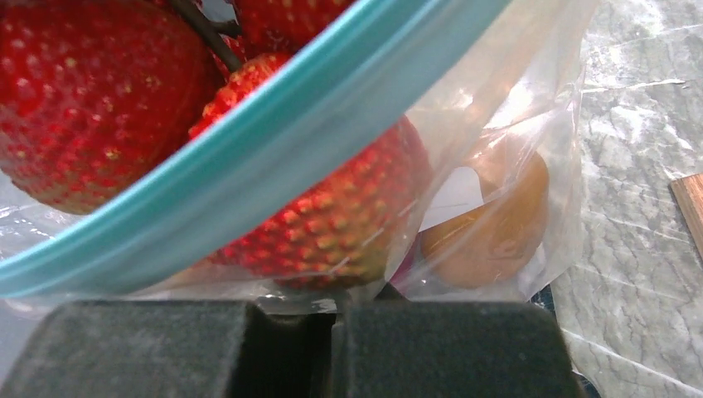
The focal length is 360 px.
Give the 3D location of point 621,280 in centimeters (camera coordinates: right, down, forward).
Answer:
(15.4, 4.9, 20.8)

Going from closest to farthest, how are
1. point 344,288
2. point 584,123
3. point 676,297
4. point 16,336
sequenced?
point 344,288, point 676,297, point 584,123, point 16,336

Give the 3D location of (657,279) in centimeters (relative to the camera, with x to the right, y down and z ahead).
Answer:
(17.1, 4.7, 20.3)

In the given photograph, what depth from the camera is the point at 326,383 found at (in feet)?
0.20

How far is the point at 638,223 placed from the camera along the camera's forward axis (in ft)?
0.69

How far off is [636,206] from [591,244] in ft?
0.11

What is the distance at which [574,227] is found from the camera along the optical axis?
221mm

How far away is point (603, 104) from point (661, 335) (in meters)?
0.14

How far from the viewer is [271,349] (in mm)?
42

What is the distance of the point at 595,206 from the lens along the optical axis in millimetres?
220

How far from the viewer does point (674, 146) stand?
214 millimetres

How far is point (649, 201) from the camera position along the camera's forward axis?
0.21 metres

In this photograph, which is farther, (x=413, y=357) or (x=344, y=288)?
(x=344, y=288)

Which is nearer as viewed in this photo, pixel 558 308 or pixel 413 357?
pixel 413 357

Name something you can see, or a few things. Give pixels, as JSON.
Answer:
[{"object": "blue zip strip", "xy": [273, 141]}]

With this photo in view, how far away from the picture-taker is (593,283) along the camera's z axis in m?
0.21

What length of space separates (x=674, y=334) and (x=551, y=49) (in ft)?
0.62
